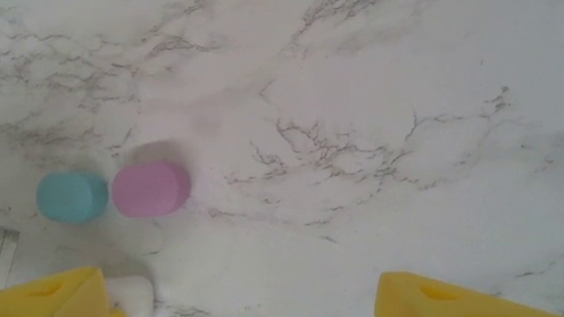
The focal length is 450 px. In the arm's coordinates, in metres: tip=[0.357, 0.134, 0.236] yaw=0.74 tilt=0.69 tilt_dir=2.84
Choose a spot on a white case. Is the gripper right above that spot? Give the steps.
White case: pixel (131, 297)
Where the gripper would land: (372, 207)
Gap right in the picture ~ -0.170 m
Gap up in the picture ~ -0.066 m
Picture right, in the arm's axes = (cos(yaw), sin(yaw)) = (cos(0.74), sin(0.74)) = (0.738, 0.674)
Picture up, in the arm's axes = (-sin(yaw), cos(yaw)) = (-0.674, 0.738)
Move = gap right * picture right + gap up * picture up = -0.170 * (0.738, 0.674) + (-0.066) * (-0.674, 0.738) = (-0.081, -0.163) m
Target = tip + move = (0.357, 0.134) + (-0.081, -0.163) = (0.276, -0.029) m
Distance to move = sqrt((-0.081)**2 + (-0.163)**2) = 0.182 m
Lined up (within 0.02 m)? 0.182 >= 0.02, so no
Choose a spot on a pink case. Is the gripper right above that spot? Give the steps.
Pink case: pixel (150, 190)
Where the gripper would land: (372, 207)
Gap right in the picture ~ -0.155 m
Gap up in the picture ~ 0.011 m
Picture right, in the arm's axes = (cos(yaw), sin(yaw)) = (cos(0.74), sin(0.74)) = (0.738, 0.674)
Picture up, in the arm's axes = (-sin(yaw), cos(yaw)) = (-0.674, 0.738)
Move = gap right * picture right + gap up * picture up = -0.155 * (0.738, 0.674) + 0.011 * (-0.674, 0.738) = (-0.122, -0.096) m
Target = tip + move = (0.357, 0.134) + (-0.122, -0.096) = (0.235, 0.038) m
Distance to move = sqrt((-0.122)**2 + (-0.096)**2) = 0.155 m
Lined up (within 0.02 m)? 0.155 >= 0.02, so no
